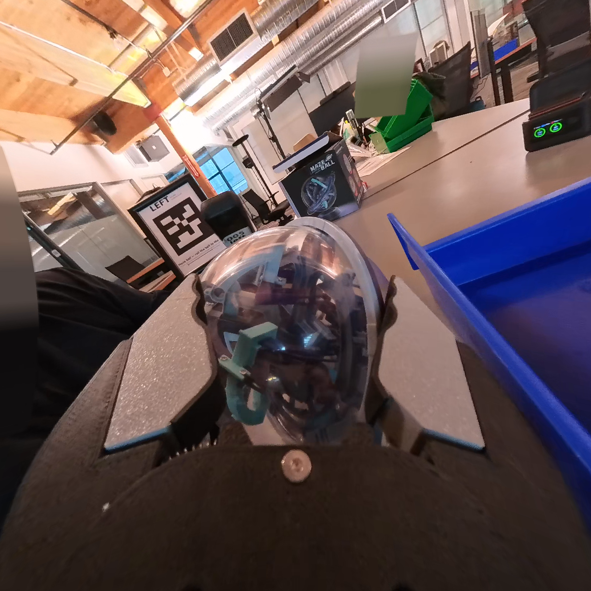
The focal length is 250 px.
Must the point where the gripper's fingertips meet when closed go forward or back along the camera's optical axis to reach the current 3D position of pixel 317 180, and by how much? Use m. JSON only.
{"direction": "forward", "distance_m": 0.502}

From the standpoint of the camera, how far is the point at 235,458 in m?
0.05

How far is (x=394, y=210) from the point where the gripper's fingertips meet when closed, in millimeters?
462

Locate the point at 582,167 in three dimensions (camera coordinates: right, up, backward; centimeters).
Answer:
(35.8, 15.9, -30.9)

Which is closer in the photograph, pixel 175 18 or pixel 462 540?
pixel 462 540

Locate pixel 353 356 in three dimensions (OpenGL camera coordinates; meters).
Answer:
(0.029, -0.030, -0.122)

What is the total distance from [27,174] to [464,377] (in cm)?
532.0

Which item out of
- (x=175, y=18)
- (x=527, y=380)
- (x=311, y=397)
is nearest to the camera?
(x=527, y=380)

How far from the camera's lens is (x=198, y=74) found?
3.82 metres

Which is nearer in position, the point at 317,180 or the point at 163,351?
the point at 163,351

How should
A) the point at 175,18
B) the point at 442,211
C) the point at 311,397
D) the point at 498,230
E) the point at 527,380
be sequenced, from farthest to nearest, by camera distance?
the point at 175,18, the point at 442,211, the point at 498,230, the point at 311,397, the point at 527,380

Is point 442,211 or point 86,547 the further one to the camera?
point 442,211

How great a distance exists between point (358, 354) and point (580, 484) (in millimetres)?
74

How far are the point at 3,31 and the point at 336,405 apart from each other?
15.151 ft

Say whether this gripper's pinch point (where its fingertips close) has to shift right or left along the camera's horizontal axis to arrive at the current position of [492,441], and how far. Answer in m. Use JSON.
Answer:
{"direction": "right", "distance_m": 0.046}

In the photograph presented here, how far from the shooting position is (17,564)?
0.134ft

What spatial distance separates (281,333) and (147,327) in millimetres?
64

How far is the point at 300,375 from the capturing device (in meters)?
0.13

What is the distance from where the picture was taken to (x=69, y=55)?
123.03 inches

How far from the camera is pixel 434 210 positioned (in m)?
0.43

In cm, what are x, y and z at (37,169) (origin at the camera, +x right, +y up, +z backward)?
(-371.5, 182.1, -357.3)

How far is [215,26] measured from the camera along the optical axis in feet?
13.14

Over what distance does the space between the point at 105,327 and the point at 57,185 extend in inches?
196.19

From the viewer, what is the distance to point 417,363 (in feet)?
0.26

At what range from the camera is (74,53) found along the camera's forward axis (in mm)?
3217

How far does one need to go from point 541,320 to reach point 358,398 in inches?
6.50

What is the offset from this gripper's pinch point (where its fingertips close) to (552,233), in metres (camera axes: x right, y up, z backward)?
(0.226, 0.041, -0.065)
